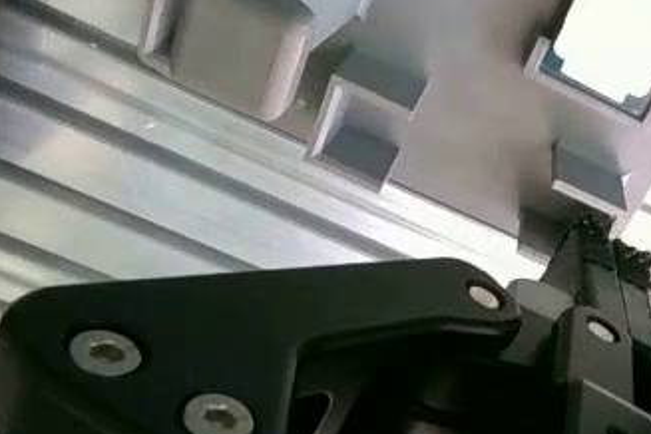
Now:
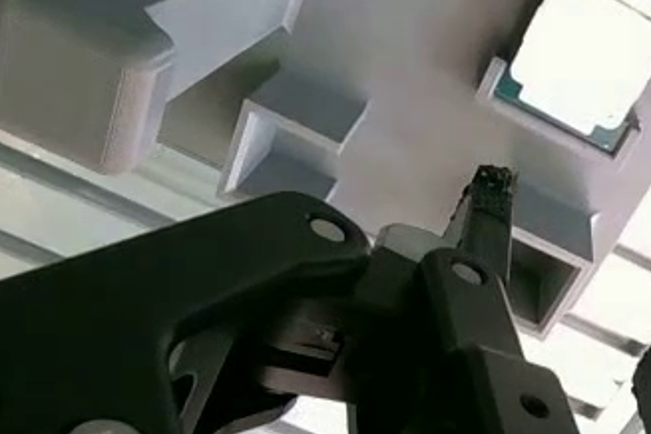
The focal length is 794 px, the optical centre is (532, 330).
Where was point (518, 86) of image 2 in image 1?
[560, 61]
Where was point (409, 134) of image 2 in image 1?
[463, 106]
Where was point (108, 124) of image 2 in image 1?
[267, 78]
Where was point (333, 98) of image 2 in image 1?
[400, 75]
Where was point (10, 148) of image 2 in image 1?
[115, 127]
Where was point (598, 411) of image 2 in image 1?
hidden
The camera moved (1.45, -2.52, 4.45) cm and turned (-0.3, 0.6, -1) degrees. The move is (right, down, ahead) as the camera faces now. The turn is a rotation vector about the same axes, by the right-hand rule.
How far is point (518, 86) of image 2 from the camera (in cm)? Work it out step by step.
Match in image 1: (560, 61)
Lens distortion: small
With the camera's turn undone = (560, 61) rotated by (0.3, -0.6, 1) degrees = (556, 57)
Disparity in x = 556 - 518 = 38 px
Pixels from centre = 556 - 532 = 24 px
Depth = (focal length * move right - pixels from centre * move ahead) / disparity = (794 * 1.45 - 24 * 4.45) / 38 = (1151.3 - 106.8) / 38 = 1044.5 / 38 = 27.5 cm
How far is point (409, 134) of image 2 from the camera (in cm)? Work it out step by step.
Match in image 1: (463, 106)
Lens distortion: small
With the camera's turn undone = (463, 106) rotated by (0.3, -0.6, 1) degrees = (458, 100)
Disparity in x = 458 - 409 = 49 px
Pixels from centre = 458 - 532 = -74 px
Depth = (focal length * move right - pixels from centre * move ahead) / disparity = (794 * 1.45 - (-74) * 4.45) / 49 = (1151.3 - (-329.3)) / 49 = 1480.6 / 49 = 30.2 cm
